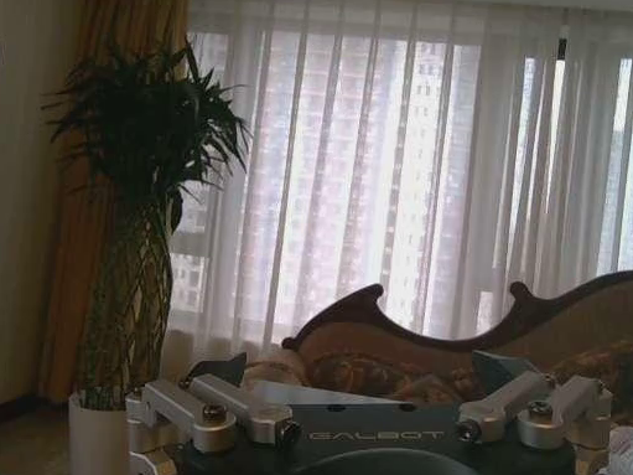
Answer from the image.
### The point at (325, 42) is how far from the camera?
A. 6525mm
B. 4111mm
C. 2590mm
C

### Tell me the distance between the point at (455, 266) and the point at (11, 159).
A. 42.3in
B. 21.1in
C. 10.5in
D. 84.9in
D

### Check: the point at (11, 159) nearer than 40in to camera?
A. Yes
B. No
B

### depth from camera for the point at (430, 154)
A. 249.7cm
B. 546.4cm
A

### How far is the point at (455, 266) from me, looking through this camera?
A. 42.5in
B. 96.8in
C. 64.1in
B

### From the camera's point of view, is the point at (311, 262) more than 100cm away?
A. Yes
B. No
A

